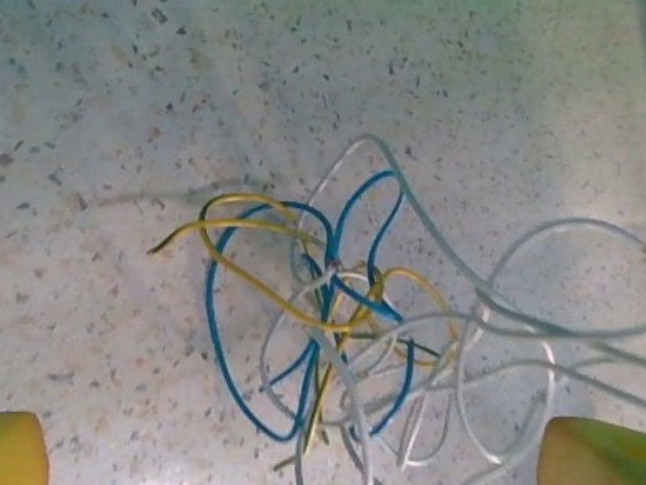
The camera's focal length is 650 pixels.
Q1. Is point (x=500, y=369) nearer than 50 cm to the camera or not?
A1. yes

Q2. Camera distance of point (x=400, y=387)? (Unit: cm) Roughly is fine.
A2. approx. 25 cm

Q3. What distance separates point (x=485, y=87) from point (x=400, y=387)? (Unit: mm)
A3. approx. 134 mm

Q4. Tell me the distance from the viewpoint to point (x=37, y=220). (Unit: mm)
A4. approx. 152 mm

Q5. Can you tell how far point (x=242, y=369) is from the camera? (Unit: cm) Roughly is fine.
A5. approx. 20 cm

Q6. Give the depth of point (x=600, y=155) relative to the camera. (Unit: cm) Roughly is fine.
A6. approx. 36 cm

